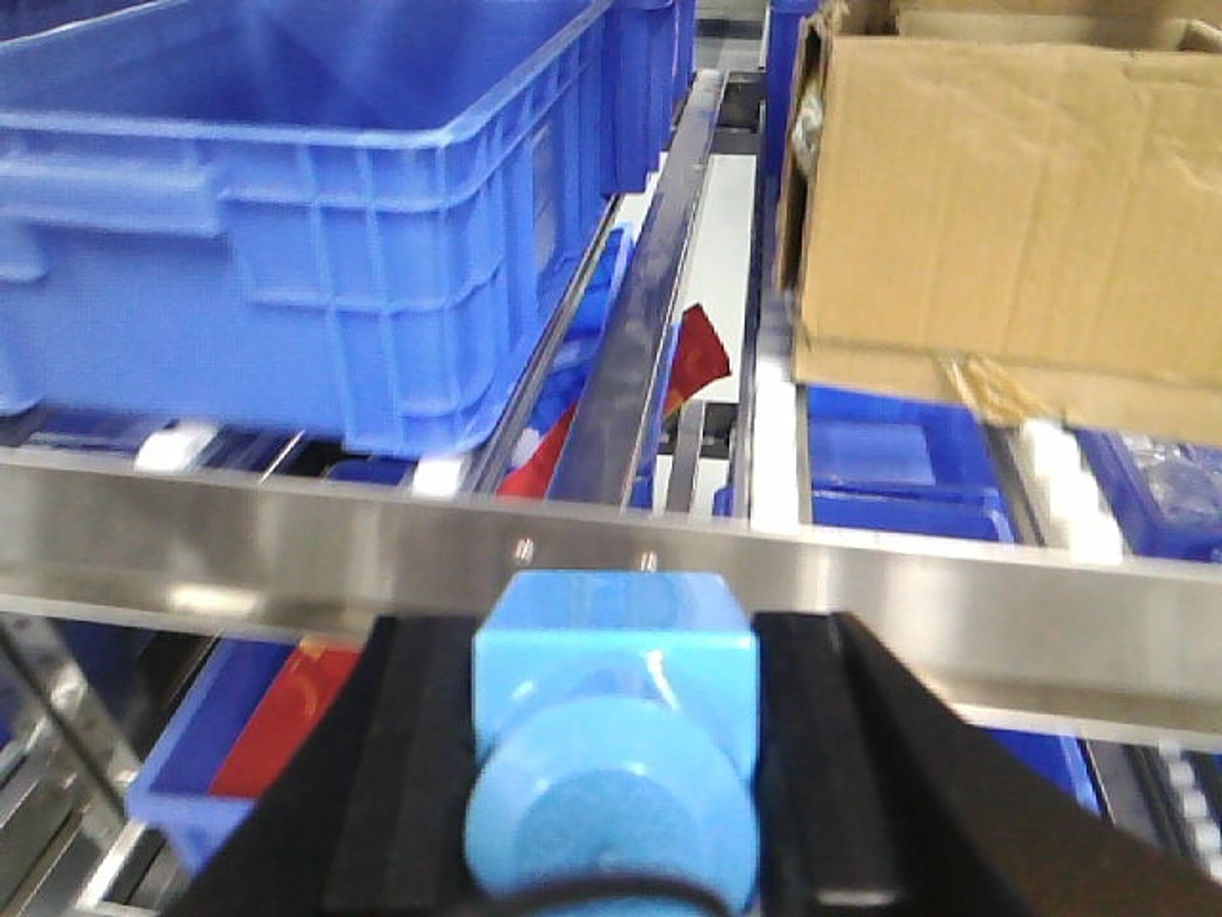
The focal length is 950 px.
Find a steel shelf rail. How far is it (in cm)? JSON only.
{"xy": [230, 518], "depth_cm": 45.6}
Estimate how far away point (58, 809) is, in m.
0.904
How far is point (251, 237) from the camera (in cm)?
44.5
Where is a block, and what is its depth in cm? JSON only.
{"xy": [611, 707], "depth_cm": 9.5}
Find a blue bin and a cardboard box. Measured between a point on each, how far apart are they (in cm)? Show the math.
Blue bin: at (287, 191), depth ≈ 42.3 cm
Cardboard box: at (1012, 191), depth ≈ 46.4 cm
Gap across the image ≈ 33.7 cm
Depth gap = 46.4 - 42.3 = 4.1 cm
Total distance = √(gap across the image² + depth gap²) = √(33.7² + 4.1²) = 33.9 cm
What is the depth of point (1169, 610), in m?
0.394
